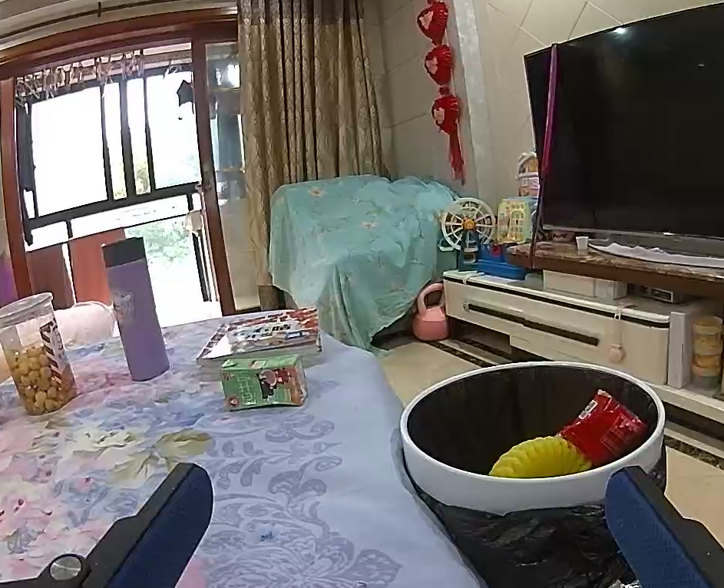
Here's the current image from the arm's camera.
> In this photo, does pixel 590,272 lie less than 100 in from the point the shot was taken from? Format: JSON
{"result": true}
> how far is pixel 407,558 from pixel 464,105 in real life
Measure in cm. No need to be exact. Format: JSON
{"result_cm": 213}
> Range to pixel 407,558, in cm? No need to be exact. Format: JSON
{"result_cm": 21}
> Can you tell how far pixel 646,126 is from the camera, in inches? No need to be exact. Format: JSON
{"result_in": 47}
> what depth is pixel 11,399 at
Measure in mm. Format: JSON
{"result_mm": 536}
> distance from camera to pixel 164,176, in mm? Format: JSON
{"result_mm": 3536}
